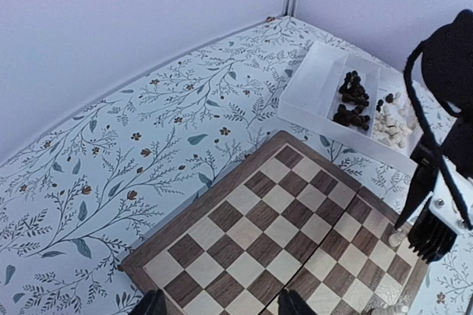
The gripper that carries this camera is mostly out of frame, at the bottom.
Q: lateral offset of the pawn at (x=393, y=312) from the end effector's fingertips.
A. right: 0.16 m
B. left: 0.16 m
A. right: 0.16 m
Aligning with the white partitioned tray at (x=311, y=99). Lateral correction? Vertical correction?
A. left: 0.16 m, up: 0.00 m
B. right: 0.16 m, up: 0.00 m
B. right: 0.16 m, up: 0.00 m
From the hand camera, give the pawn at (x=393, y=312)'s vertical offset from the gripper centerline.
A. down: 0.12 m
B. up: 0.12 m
A. down: 0.12 m
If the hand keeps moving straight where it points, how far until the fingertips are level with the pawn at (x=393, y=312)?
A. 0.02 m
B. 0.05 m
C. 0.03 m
B. 0.05 m
